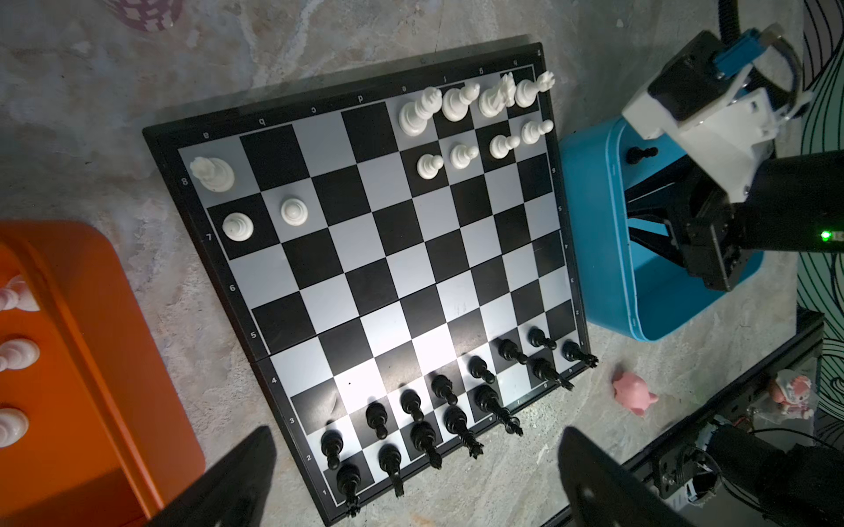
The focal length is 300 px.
Is a rightward move in the image the correct choice for getting from the pink pig figurine to the black pawn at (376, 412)? -> no
If the black pawn is going to bump into the pink pig figurine by moving sideways, it has to move which way in the picture, left or right? -> right
